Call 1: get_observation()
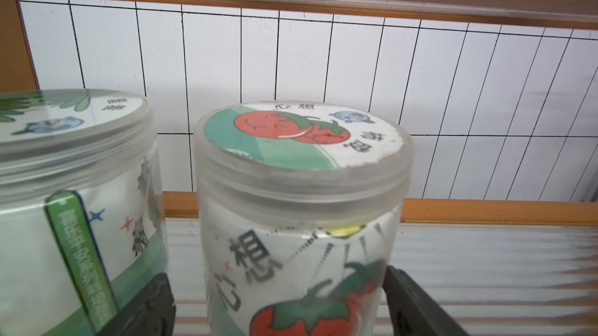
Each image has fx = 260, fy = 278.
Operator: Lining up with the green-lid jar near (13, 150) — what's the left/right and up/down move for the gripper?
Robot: 74 millimeters to the left, 52 millimeters up.
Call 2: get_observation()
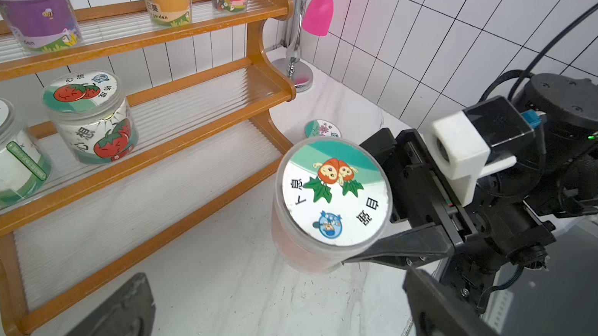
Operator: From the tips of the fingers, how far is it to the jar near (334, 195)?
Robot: 89 millimeters.
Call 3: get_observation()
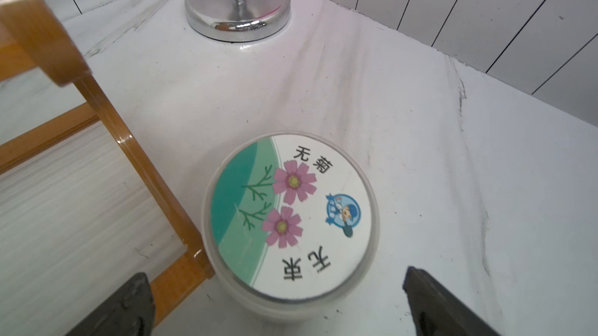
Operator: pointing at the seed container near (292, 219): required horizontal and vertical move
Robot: 8 millimeters to the right, 7 millimeters up.
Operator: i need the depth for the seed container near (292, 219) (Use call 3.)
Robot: 112 millimeters.
